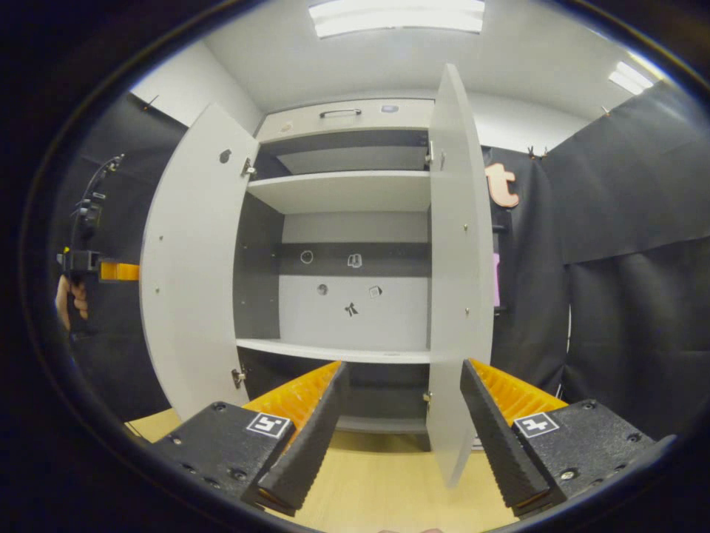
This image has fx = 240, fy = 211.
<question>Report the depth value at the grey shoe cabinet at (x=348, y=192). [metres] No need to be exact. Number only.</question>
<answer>0.61</answer>
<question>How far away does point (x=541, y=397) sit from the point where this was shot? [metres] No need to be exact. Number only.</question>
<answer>0.07</answer>
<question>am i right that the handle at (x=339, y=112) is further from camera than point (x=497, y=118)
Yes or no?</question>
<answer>no</answer>
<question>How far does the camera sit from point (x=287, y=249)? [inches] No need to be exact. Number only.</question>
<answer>33</answer>
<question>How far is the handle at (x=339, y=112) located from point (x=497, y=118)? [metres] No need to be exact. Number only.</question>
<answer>1.19</answer>
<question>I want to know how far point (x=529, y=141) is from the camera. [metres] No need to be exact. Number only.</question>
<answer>0.94</answer>
